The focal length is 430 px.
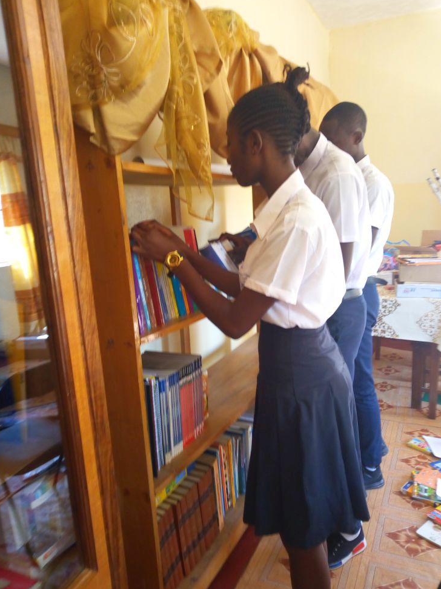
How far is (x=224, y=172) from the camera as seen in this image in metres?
1.37

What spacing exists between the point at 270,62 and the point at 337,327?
3.27 ft

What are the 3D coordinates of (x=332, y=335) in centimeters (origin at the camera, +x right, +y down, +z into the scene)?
(41, 15, 158)

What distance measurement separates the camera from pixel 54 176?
0.69 meters

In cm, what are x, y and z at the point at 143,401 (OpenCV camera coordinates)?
(-18, 26, 102)

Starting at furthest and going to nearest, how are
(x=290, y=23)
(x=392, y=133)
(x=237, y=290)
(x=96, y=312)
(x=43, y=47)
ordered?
(x=392, y=133) → (x=290, y=23) → (x=237, y=290) → (x=96, y=312) → (x=43, y=47)

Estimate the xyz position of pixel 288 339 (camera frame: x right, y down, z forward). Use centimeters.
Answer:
(17, 11, 104)

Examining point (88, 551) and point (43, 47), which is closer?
point (43, 47)

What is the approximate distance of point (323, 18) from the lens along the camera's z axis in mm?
3307

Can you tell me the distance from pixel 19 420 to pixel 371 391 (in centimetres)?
155

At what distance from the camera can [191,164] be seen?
1034 millimetres

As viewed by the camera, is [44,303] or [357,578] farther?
[357,578]

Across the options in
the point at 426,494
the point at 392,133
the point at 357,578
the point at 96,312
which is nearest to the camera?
the point at 96,312

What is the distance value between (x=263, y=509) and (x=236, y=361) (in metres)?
0.82

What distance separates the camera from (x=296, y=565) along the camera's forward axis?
110 cm

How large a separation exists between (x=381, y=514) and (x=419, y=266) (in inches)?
53.5

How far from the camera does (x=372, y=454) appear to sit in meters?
1.89

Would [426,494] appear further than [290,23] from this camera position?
No

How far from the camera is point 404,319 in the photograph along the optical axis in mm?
2429

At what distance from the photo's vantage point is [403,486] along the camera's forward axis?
1888 millimetres

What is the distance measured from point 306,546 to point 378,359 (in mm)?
2517

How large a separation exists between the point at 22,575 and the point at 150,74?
99cm

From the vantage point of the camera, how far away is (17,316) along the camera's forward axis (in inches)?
28.9
